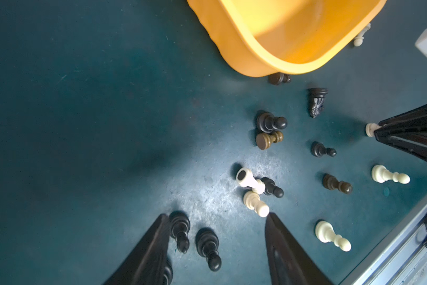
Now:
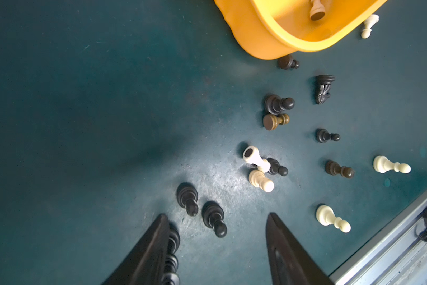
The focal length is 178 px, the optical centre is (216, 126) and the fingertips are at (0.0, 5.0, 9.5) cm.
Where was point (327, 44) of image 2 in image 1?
[316, 65]
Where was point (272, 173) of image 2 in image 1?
[268, 193]
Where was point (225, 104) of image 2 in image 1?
[215, 125]
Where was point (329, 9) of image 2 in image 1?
[319, 20]
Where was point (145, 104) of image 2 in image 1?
[130, 132]
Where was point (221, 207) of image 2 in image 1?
[216, 234]
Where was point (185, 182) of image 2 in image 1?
[176, 210]
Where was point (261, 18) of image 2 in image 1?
[245, 42]
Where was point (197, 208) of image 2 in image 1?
[187, 242]
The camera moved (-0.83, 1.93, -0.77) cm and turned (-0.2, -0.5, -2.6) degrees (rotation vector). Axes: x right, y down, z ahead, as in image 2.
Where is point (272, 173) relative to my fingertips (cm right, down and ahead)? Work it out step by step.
Match in image 1: (268, 193)
Lens distortion: small
With the camera's turn undone = (268, 193) rotated by (0.2, 0.5, 2.6) degrees = (267, 195)
Parallax in y = 195 - 173 = 22 px
Pixels from centre = 195 - 126 = 69 px
Depth = (focal length × move down - pixels from centre × move ahead) / parallax = (178 × 1.93 - 69 × (-0.77)) / 22 = (343.54 - (-53.13)) / 22 = 396.67 / 22 = 18.0 cm
Right of the camera ≈ 5.7 cm
Down from the camera ≈ 4.4 cm
From the fingertips = (right, down, depth) - fingertips = (5.7, 4.4, 18.0) - (0.0, 5.0, 9.5) = (5.7, -0.6, 8.5) cm
Is that point where the fingertips would close? no
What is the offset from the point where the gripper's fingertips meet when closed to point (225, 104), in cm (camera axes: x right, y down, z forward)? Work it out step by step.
Match in image 1: (215, 125)
Lens distortion: small
With the camera's turn undone = (215, 125) rotated by (0.2, 0.5, 2.6) degrees = (217, 124)
Parallax in y = 124 - 104 = 20 px
Pixels from centre = 124 - 126 = -2 px
Depth = (focal length × move down - pixels from centre × move ahead) / parallax = (178 × 1.93 - (-2) × (-0.77)) / 20 = (343.54 - 1.54) / 20 = 342 / 20 = 17.1 cm
Right of the camera = (x - centre x) × depth / focal length = (225 - 216) × 17.1 / 178 = 0.9 cm
Down from the camera = (y - centre y) × depth / focal length = (104 - 126) × 17.1 / 178 = -2.1 cm
From the fingertips = (right, down, depth) - fingertips = (0.9, -2.1, 17.1) - (0.0, 5.0, 9.5) = (0.9, -7.1, 7.6) cm
Is that point where the fingertips would close? no
